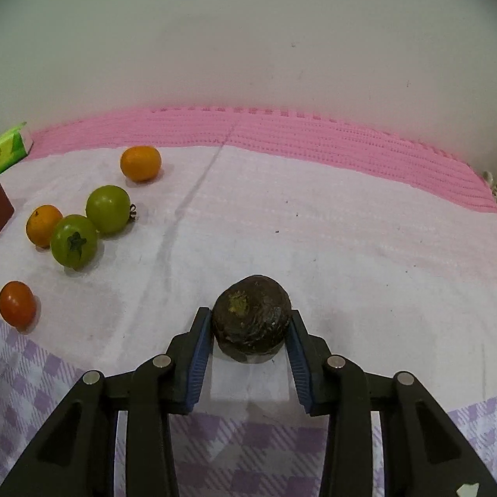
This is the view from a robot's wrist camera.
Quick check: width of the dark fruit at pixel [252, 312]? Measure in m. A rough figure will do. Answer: Roughly 0.04 m.
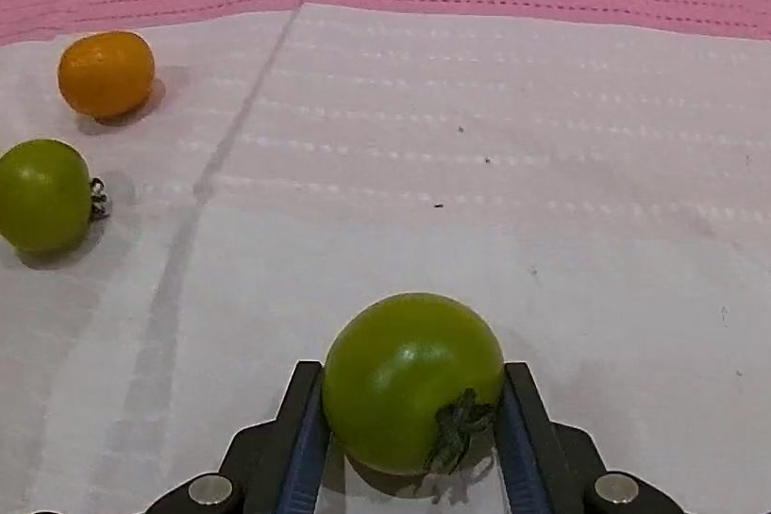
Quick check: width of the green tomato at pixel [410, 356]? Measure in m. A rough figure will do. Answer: Roughly 0.03 m.
